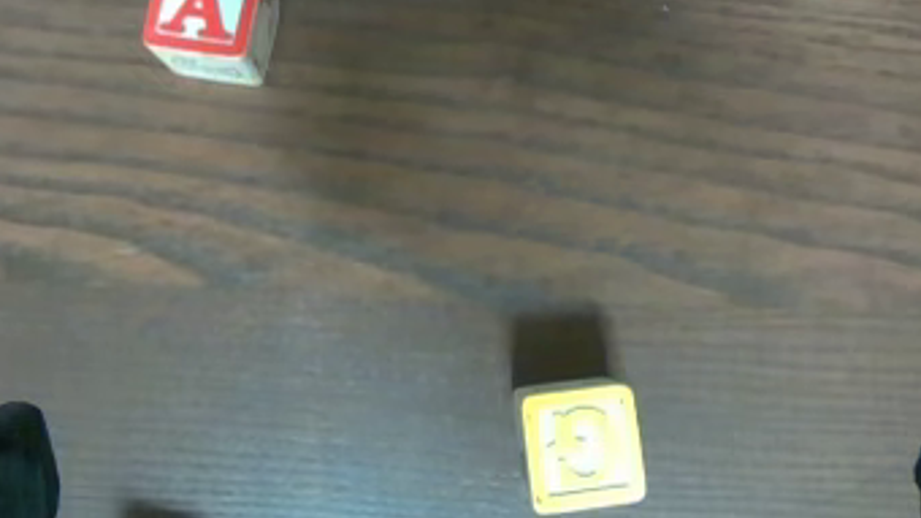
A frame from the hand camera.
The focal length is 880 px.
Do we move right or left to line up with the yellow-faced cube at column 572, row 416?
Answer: Right.
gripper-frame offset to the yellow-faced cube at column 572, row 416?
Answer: 25 mm to the right, 96 mm down, 108 mm forward.
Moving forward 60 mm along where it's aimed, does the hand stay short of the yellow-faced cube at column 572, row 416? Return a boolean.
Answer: True
